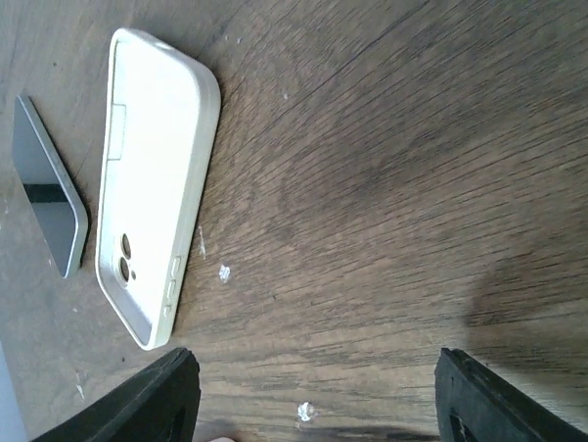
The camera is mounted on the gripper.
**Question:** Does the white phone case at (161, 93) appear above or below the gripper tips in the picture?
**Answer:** above

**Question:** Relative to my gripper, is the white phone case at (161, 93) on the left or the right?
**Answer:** left

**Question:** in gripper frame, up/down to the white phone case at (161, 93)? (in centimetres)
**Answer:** 5.7cm up

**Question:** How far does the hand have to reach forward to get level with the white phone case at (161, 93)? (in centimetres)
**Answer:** about 10.6cm

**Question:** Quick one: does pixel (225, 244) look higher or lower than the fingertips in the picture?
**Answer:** higher

